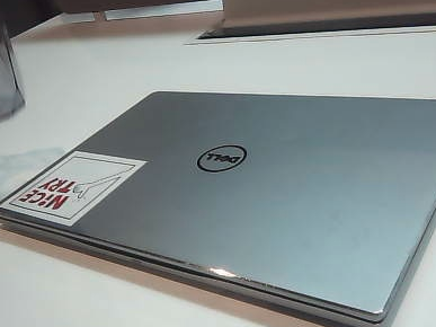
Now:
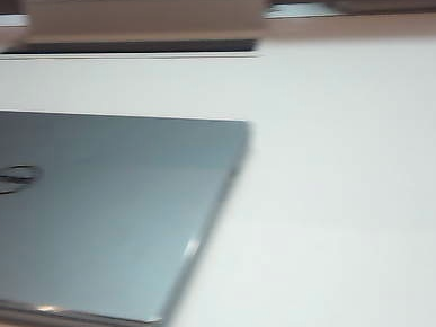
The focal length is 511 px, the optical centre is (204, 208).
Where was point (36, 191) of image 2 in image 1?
[245, 170]
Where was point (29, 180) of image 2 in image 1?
[238, 160]
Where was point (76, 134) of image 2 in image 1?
[281, 115]
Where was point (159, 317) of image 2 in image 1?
[383, 309]
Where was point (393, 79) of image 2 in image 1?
out of view
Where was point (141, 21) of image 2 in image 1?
out of view
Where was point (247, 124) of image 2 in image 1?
out of view
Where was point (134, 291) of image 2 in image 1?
[354, 278]
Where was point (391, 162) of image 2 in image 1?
out of view
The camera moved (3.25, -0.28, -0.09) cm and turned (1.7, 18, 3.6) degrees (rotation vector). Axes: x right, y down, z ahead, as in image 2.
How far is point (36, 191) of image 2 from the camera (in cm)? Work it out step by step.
In image 1: (245, 170)
Lens distortion: small
Without the rotation = (245, 170) rotated by (-1.7, -18, -3.6) degrees = (80, 187)
Shift in x = 80 - 36 = 44 px
Pixels from centre = 80 - 204 = -124 px
Depth = (focal length · move right - pixels from centre · move ahead) / shift = (511 · 3.25 - (-124) · (-0.09)) / 44 = (1660.75 - 11.16) / 44 = 1649.59 / 44 = 37.5 cm
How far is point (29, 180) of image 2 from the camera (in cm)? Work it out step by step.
In image 1: (238, 160)
Lens distortion: small
Without the rotation = (238, 160) rotated by (-1.7, -18, -3.6) degrees = (72, 177)
Shift in x = 72 - 29 = 43 px
Pixels from centre = 72 - 204 = -132 px
Depth = (focal length · move right - pixels from centre · move ahead) / shift = (511 · 3.25 - (-132) · (-0.09)) / 43 = (1660.75 - 11.88) / 43 = 1648.87 / 43 = 38.3 cm
